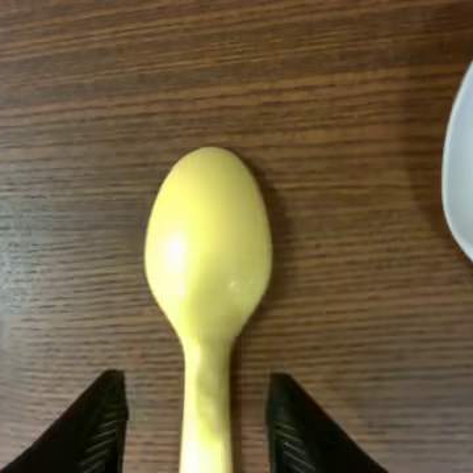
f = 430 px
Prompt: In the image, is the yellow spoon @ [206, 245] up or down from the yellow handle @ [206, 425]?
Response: up

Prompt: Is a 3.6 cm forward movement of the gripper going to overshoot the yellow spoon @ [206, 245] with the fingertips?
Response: Yes.

